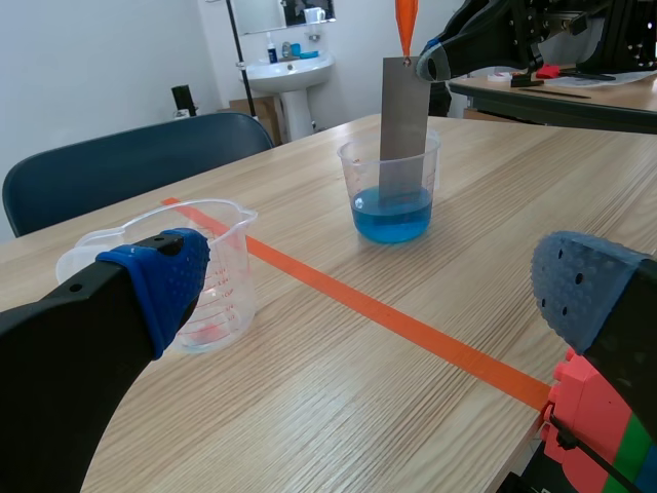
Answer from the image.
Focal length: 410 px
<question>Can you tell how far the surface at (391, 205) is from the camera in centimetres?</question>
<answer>35.8</answer>
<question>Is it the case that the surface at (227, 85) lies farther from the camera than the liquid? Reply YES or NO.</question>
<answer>YES</answer>
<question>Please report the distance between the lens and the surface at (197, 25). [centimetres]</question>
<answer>240.7</answer>
